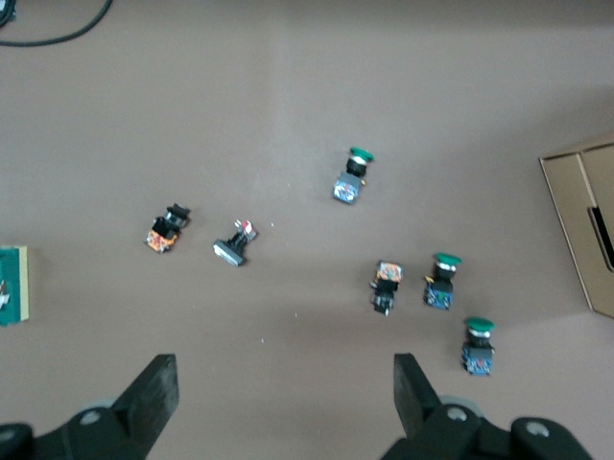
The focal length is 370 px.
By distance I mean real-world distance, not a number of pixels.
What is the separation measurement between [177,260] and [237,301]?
116mm

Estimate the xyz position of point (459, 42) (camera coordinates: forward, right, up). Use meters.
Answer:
(0.546, 0.222, 0.281)

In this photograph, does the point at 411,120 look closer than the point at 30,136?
Yes

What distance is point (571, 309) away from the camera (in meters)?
0.555

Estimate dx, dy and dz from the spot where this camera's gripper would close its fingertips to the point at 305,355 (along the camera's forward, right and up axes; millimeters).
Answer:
(421, 5, -135)

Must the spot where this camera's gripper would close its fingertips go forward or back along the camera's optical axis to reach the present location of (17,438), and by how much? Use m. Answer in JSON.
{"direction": "back", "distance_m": 0.070}

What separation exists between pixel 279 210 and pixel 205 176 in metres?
0.127

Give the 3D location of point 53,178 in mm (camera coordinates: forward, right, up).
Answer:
(595, -414, 85)

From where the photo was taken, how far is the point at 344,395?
0.584m

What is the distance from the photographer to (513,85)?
544 mm

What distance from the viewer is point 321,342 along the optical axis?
58.2cm

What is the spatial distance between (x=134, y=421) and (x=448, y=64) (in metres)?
0.593

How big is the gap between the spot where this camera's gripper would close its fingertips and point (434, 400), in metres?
0.070

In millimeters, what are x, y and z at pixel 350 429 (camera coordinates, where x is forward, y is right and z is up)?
(587, 65, -316)

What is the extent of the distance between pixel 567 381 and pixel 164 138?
72.7 centimetres

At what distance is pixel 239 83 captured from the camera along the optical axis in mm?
568

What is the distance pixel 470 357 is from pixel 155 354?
49.0 cm

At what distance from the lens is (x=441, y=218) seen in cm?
56.0

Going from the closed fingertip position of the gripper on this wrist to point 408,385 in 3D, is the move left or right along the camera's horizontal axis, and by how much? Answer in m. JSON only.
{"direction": "right", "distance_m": 0.045}

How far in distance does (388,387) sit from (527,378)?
21.3cm

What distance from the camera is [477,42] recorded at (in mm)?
544

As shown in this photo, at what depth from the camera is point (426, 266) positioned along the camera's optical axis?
565 mm

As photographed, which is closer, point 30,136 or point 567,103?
point 567,103

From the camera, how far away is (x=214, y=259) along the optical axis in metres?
0.585
